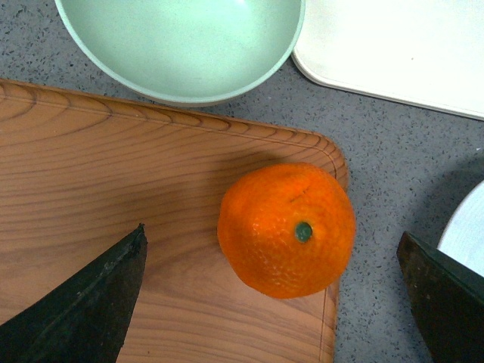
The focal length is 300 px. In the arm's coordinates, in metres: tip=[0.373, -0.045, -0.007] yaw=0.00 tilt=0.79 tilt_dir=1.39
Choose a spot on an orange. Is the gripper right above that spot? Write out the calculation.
Orange: at (286, 229)
Going straight down, the gripper lands at: (249, 246)
Error right in the picture ≈ 0.016 m
Error up in the picture ≈ 0.007 m
Picture right, in the arm's axes = (cos(yaw), sin(yaw)) = (cos(0.00), sin(0.00)) = (1.000, 0.000)
Picture up, in the arm's axes = (-sin(yaw), cos(yaw)) = (0.000, 1.000)
Move = error right × picture right + error up × picture up = 0.016 × (1.000, 0.000) + 0.007 × (0.000, 1.000) = (0.016, 0.007) m
New position = tip + move = (0.373, -0.045) + (0.016, 0.007) = (0.389, -0.038) m
Length of the move = √(0.016² + 0.007²) = 0.017 m
Lined up (within 0.02 m)? 0.017 < 0.02, so yes
